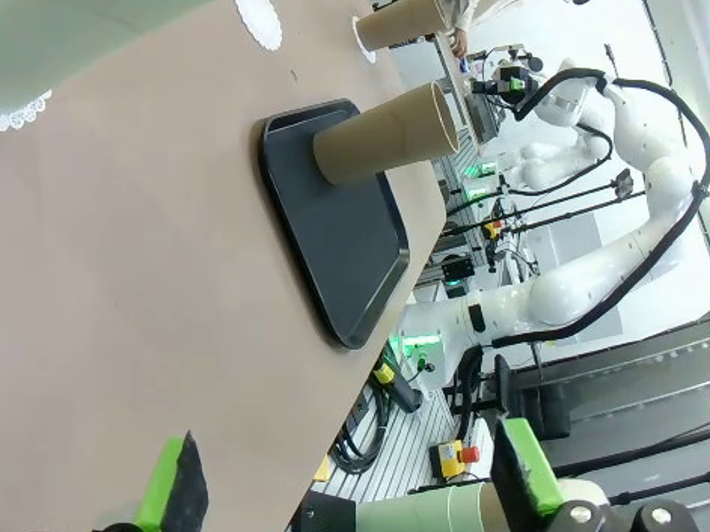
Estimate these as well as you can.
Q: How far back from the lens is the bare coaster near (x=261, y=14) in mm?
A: 660
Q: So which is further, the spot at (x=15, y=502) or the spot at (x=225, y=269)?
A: spot at (x=225, y=269)
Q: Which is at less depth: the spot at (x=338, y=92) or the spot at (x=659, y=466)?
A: spot at (x=338, y=92)
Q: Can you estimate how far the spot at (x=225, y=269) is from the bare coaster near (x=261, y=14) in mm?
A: 402
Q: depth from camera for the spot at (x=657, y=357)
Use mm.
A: 3795
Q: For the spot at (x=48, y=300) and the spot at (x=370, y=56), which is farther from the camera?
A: spot at (x=370, y=56)
